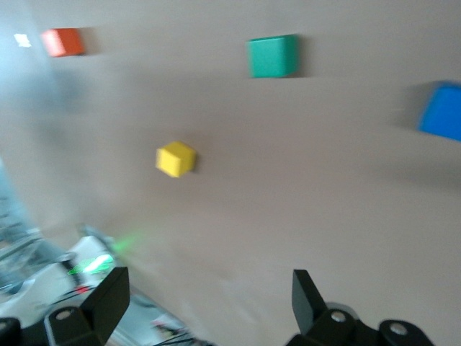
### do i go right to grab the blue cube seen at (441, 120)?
Yes

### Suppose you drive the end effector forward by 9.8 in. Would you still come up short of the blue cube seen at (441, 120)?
No

